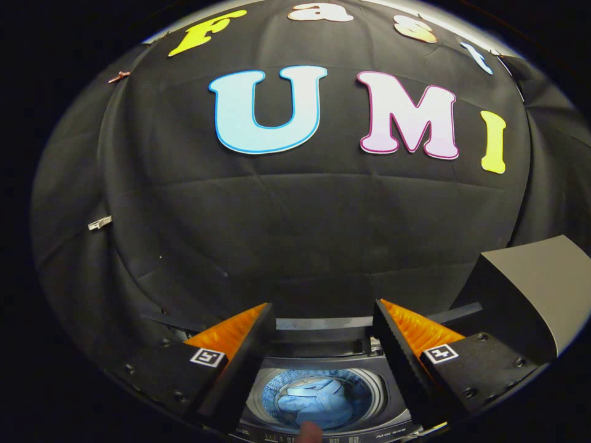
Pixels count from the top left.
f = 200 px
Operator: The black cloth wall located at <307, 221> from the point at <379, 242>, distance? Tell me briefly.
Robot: Just about 24 centimeters.
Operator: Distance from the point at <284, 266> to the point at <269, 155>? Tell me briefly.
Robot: 38 centimeters or so.
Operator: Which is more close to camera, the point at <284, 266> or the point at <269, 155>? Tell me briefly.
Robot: Closer: the point at <269, 155>
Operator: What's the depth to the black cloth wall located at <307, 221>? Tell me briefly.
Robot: About 57 centimeters from the camera.
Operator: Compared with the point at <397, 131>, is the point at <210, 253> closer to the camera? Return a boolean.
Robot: false
